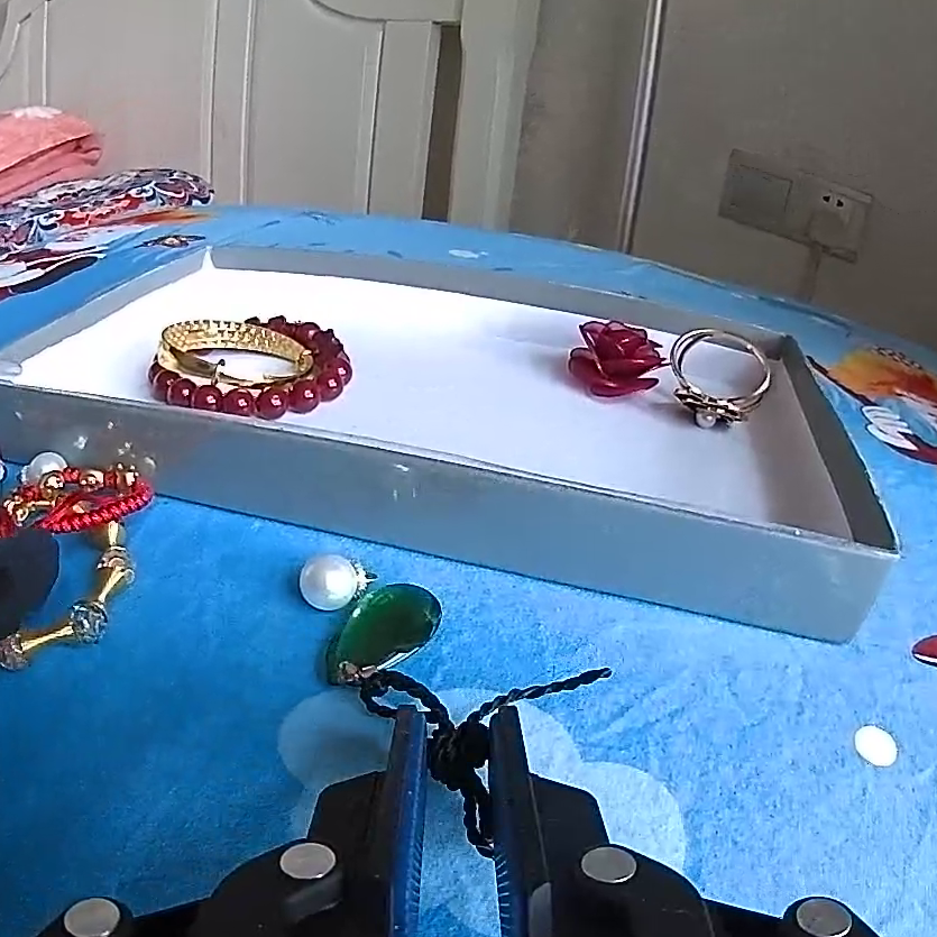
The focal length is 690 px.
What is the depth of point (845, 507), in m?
0.194
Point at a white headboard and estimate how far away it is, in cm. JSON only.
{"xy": [202, 19], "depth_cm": 81.6}
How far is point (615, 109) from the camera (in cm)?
71.1
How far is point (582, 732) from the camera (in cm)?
14.6
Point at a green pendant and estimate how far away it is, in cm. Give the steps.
Pixel: (389, 622)
Opposite edges: (324, 668), (431, 593)
Apparent span = sqrt((431 - 324)^2 + (668 - 593)^2) = 131 px
True span: about 3.1 cm
Distance from the camera = focal length * true span / apparent span = 690 * 3.1 / 131 = 16.3 cm
